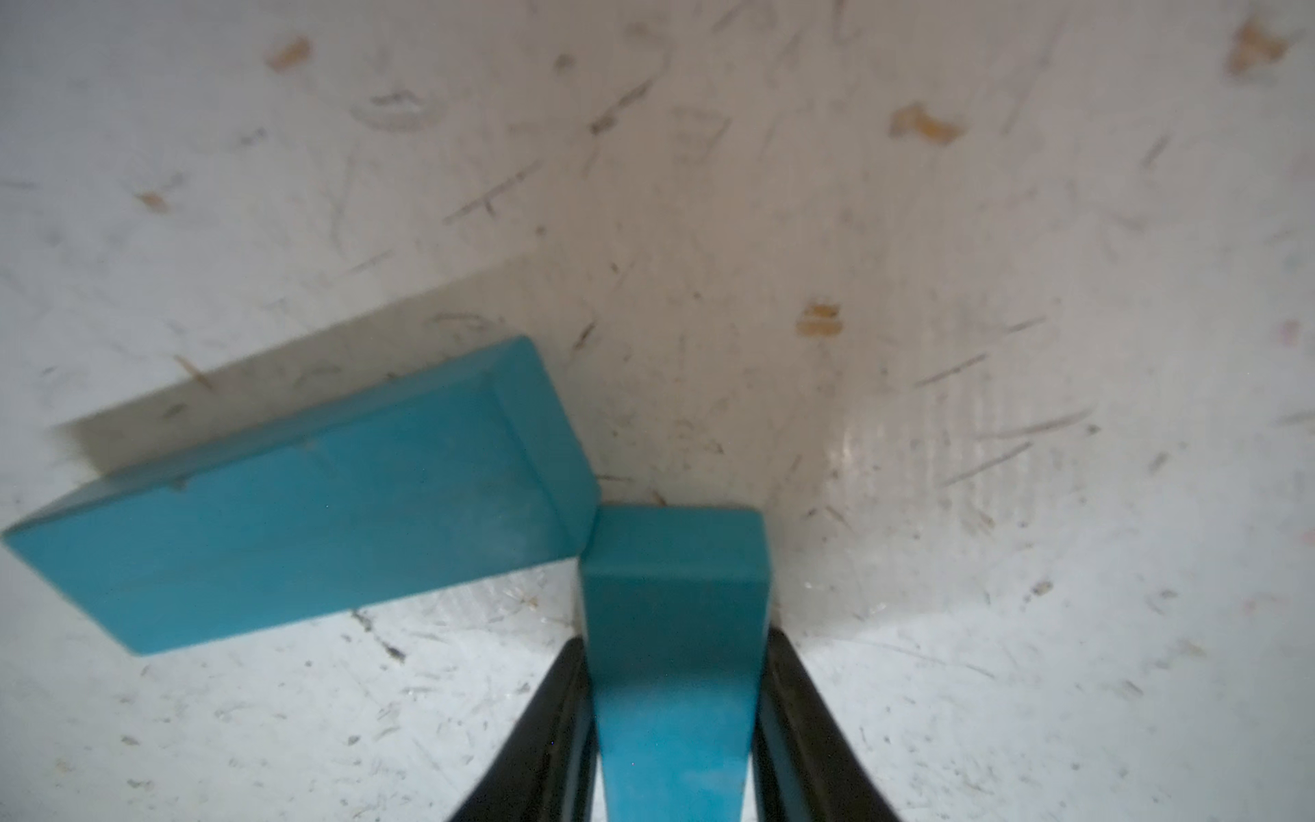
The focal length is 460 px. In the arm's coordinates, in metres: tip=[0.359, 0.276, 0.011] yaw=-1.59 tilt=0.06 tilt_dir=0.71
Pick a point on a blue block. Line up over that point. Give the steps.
Blue block: at (655, 740)
Going straight down, the gripper lands at: (660, 670)
Offset right in the image: about -0.001 m
Offset up in the image: about -0.003 m
Image right, in the arm's axes = (cos(yaw), sin(yaw)) = (cos(-1.59), sin(-1.59)) = (-0.019, -1.000)
Image up, in the arm's axes = (-sin(yaw), cos(yaw)) = (1.000, -0.019)
Move = offset right * image right + offset up * image up = -0.001 * (-0.019, -1.000) + (-0.003) * (1.000, -0.019) = (-0.003, 0.001) m
Goal = tip + move = (0.359, 0.276) + (-0.003, 0.001) = (0.356, 0.277) m
Length of the move = sqrt((-0.003)^2 + 0.001^2) = 0.003 m
Lined up before moving (within 0.02 m)? 0.003 < 0.02, so yes
